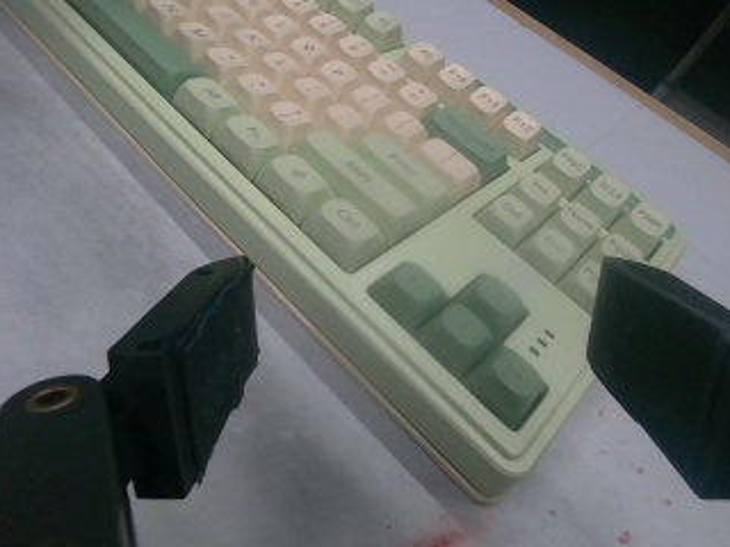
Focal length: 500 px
estimated depth of the spot at [690, 251]	10.3 inches.
camera-to-spot at [329, 377] distance	6.0 inches.
the spot at [23, 288] depth value	5.6 inches.
the spot at [573, 484] camera distance	6.0 inches.
the spot at [147, 486] distance from lens	2.8 inches.
depth reading for the spot at [272, 443]	5.3 inches.
3D dist the spot at [23, 288] to the spot at [690, 251]	11.8 inches.
